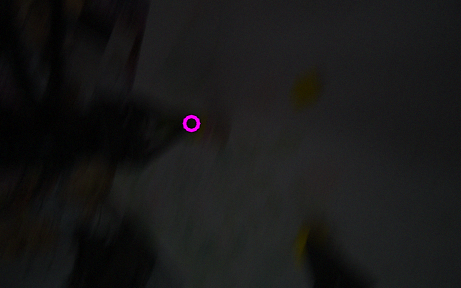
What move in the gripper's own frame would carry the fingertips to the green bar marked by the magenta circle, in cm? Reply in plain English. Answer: 4.9 cm left, 1.6 cm up and 17.1 cm forward from the fingertips.
